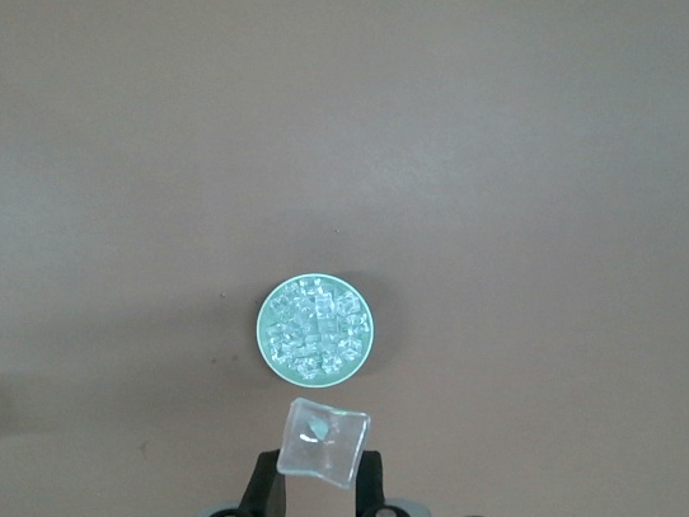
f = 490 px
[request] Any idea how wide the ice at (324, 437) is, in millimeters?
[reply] 27 millimeters
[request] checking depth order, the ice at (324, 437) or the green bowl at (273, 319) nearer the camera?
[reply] the ice
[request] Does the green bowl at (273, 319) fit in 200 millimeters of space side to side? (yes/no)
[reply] yes
